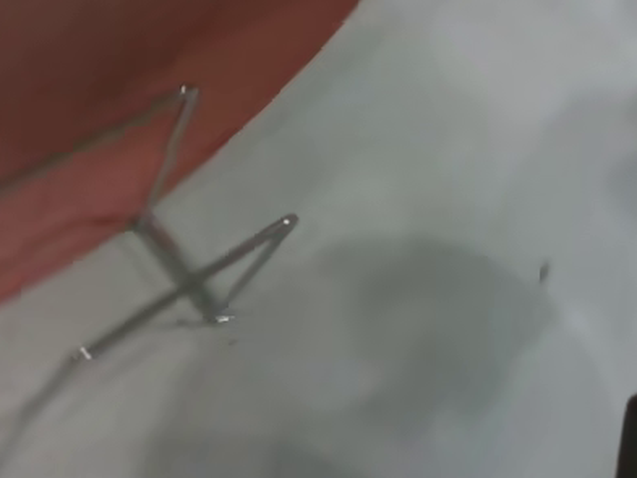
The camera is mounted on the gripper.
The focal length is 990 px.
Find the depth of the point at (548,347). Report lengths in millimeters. 353
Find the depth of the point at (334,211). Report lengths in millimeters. 341
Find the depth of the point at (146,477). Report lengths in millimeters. 288
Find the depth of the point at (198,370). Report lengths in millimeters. 304
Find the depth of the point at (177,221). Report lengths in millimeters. 318
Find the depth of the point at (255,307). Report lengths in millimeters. 318
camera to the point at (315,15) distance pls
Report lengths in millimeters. 266
